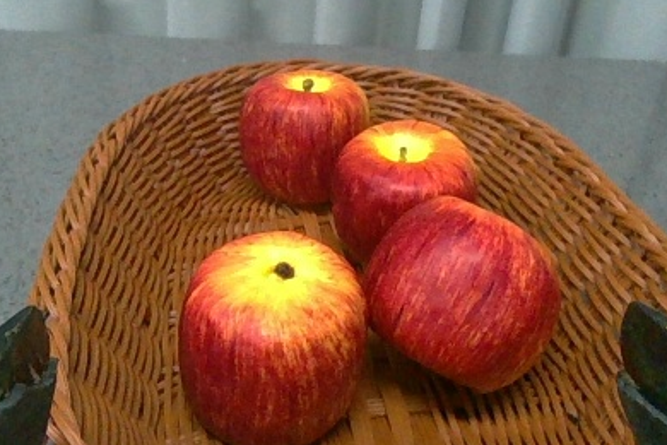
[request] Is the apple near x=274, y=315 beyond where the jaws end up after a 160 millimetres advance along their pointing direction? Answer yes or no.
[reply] No.
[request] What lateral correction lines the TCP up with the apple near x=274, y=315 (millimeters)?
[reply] 6 millimetres left.
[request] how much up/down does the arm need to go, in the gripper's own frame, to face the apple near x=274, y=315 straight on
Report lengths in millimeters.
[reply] 84 millimetres down.
